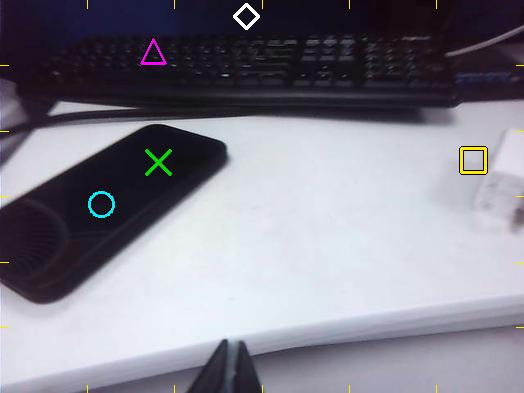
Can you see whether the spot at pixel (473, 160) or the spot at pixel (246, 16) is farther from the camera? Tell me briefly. My answer is the spot at pixel (246, 16).
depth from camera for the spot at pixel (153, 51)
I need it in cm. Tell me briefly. Its depth is about 42.8 cm.
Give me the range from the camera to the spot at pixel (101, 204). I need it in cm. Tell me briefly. About 23.2 cm.
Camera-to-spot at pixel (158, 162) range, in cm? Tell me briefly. About 27.0 cm.
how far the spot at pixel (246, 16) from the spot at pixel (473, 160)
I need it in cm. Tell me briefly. It's about 35.6 cm.
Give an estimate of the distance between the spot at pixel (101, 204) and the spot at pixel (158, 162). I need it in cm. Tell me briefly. Roughly 5.4 cm.
